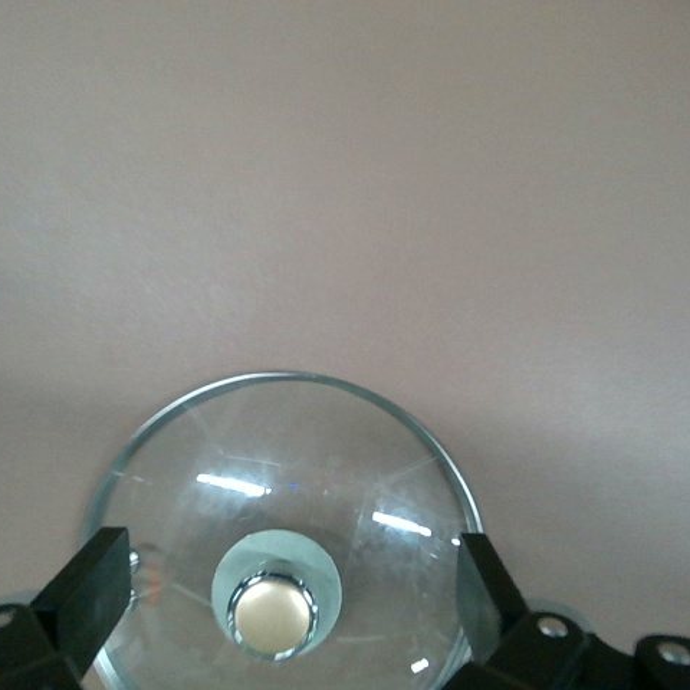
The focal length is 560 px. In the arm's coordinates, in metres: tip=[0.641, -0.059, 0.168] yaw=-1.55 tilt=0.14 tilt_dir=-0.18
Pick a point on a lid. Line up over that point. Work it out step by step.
Lid: at (296, 462)
Going straight down, the gripper lands at: (304, 470)
Gap right in the picture ≈ -0.005 m
Gap up in the picture ≈ 0.005 m
Picture right, in the arm's axes = (cos(yaw), sin(yaw)) = (cos(-1.55), sin(-1.55)) = (0.021, -1.000)
Picture up, in the arm's axes = (-sin(yaw), cos(yaw)) = (1.000, 0.021)
Move = gap right * picture right + gap up * picture up = -0.005 * (0.021, -1.000) + 0.005 * (1.000, 0.021) = (0.005, 0.005) m
Target = tip + move = (0.641, -0.059) + (0.005, 0.005) = (0.646, -0.054) m
Length of the move = sqrt(0.005^2 + 0.005^2) = 0.007 m
Lined up before the move (within 0.02 m)? 0.007 < 0.02, so yes
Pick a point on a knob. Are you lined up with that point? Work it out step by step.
Knob: at (272, 610)
Going straight down, the gripper lands at: (304, 470)
Gap right in the picture ≈ -0.016 m
Gap up in the picture ≈ -0.060 m
Picture right, in the arm's axes = (cos(yaw), sin(yaw)) = (cos(-1.55), sin(-1.55)) = (0.021, -1.000)
Picture up, in the arm's axes = (-sin(yaw), cos(yaw)) = (1.000, 0.021)
Move = gap right * picture right + gap up * picture up = -0.016 * (0.021, -1.000) + (-0.060) * (1.000, 0.021) = (-0.060, 0.015) m
Target = tip + move = (0.641, -0.059) + (-0.060, 0.015) = (0.581, -0.044) m
Length of the move = sqrt((-0.060)^2 + 0.015^2) = 0.062 m
Lined up (within 0.02 m)? 0.062 >= 0.02, so no
